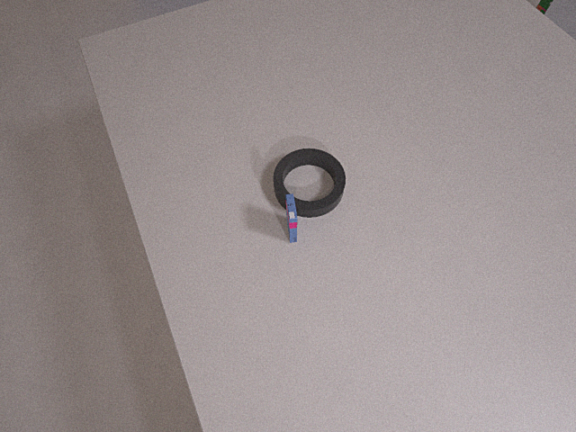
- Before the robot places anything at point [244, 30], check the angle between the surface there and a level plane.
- 0 deg
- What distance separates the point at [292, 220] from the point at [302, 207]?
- 0.07 m
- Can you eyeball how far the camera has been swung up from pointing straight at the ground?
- 27 deg
